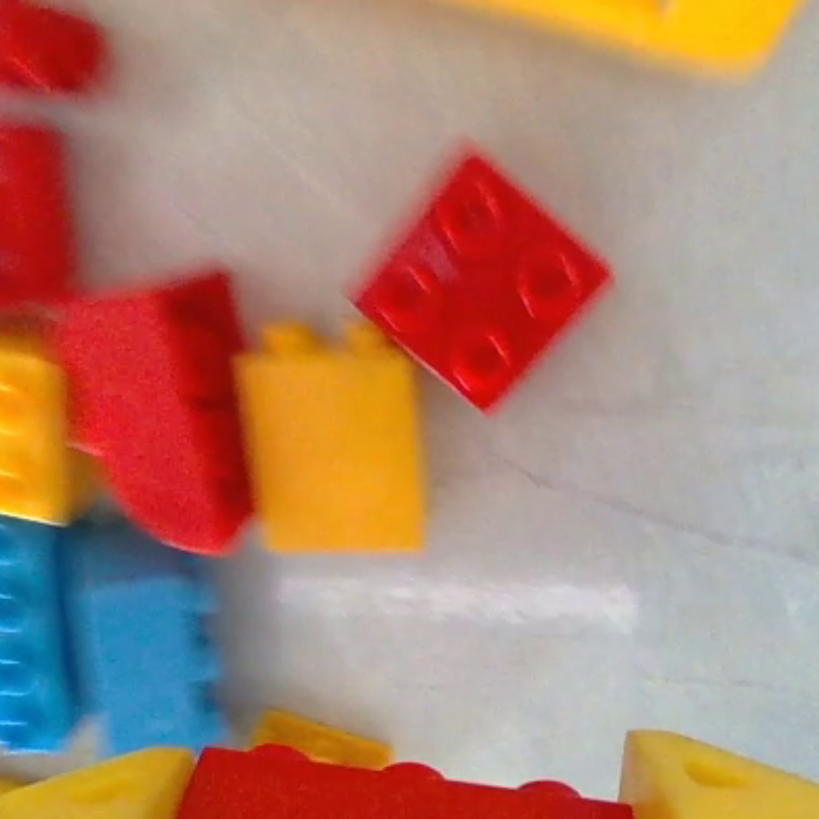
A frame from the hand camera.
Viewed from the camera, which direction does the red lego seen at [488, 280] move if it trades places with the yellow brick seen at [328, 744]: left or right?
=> Left
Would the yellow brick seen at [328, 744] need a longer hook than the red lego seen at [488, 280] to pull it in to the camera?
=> Yes
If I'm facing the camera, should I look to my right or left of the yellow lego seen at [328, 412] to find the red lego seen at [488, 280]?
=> Left
